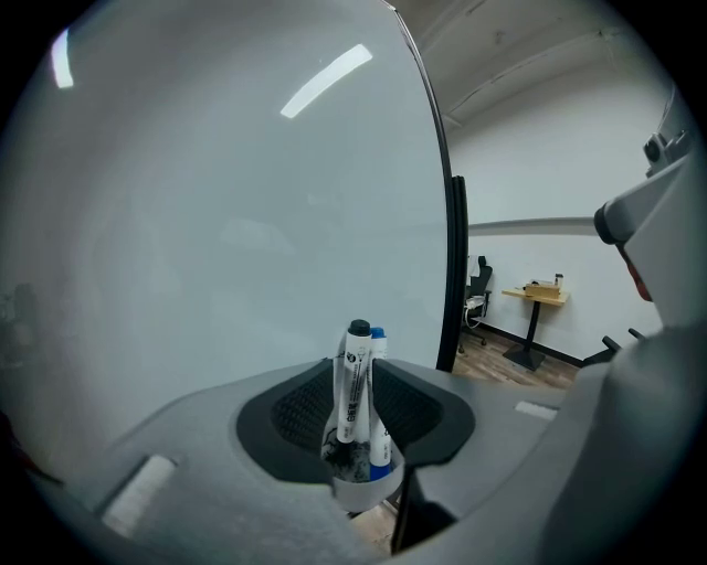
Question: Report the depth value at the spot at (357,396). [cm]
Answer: approximately 10.4 centimetres

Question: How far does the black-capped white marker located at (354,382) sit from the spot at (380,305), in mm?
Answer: approximately 65 millimetres

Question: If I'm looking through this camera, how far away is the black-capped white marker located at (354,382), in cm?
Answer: approximately 10.2 centimetres

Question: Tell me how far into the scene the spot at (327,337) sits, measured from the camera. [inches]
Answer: approximately 4.5 inches

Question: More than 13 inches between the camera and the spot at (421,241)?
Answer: no

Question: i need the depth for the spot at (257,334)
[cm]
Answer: approximately 8.7 centimetres

